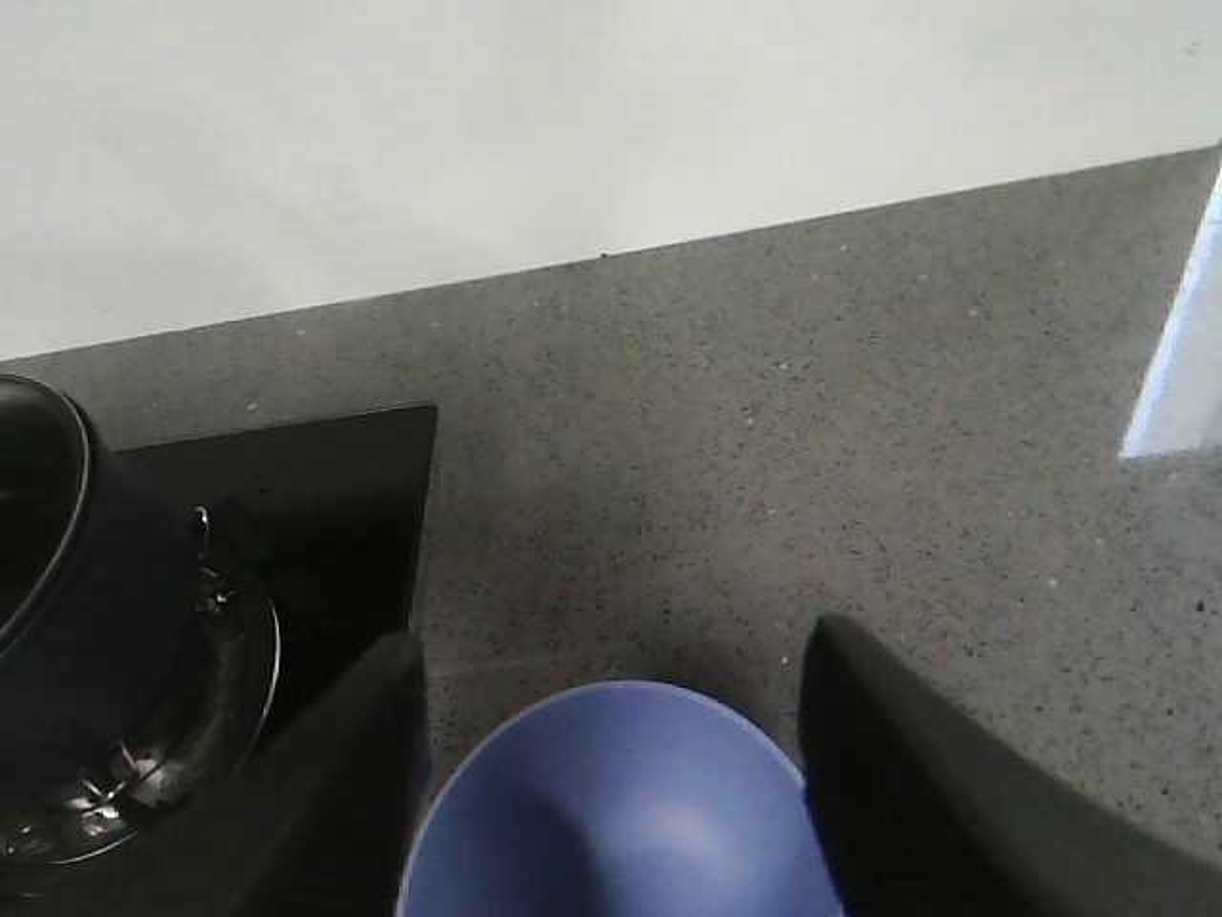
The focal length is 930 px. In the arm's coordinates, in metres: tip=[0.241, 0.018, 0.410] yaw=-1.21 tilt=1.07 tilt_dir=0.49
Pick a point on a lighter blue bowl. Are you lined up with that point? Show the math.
Lighter blue bowl: pixel (621, 812)
Going straight down, the gripper lands: below the image
Error right in the image: about -0.065 m
Error up in the image: about 0.074 m
Image right, in the arm's axes = (cos(yaw), sin(yaw)) = (cos(-1.21), sin(-1.21)) = (0.353, -0.936)
Image up, in the arm's axes = (-sin(yaw), cos(yaw)) = (0.936, 0.353)
Move = error right * image right + error up * image up = -0.065 * (0.353, -0.936) + 0.074 * (0.936, 0.353) = (0.046, 0.087) m
Target = tip + move = (0.241, 0.018) + (0.046, 0.087) = (0.287, 0.105) m
Length of the move = sqrt(0.046^2 + 0.087^2) = 0.098 m
Lined up (within 0.02 m)? 0.098 >= 0.02, so no
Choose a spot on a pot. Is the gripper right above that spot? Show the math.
Pot: pixel (77, 554)
Going straight down, the gripper lands: below the image
Error right in the image: about -0.234 m
Error up in the image: about 0.142 m
Image right, in the arm's axes = (cos(yaw), sin(yaw)) = (cos(-1.21), sin(-1.21)) = (0.353, -0.936)
Image up, in the arm's axes = (-sin(yaw), cos(yaw)) = (0.936, 0.353)
Move = error right * image right + error up * image up = -0.234 * (0.353, -0.936) + 0.142 * (0.936, 0.353) = (0.050, 0.269) m
Target = tip + move = (0.241, 0.018) + (0.050, 0.269) = (0.291, 0.287) m
Length of the move = sqrt(0.050^2 + 0.269^2) = 0.274 m
Lined up (within 0.02 m)? 0.274 >= 0.02, so no
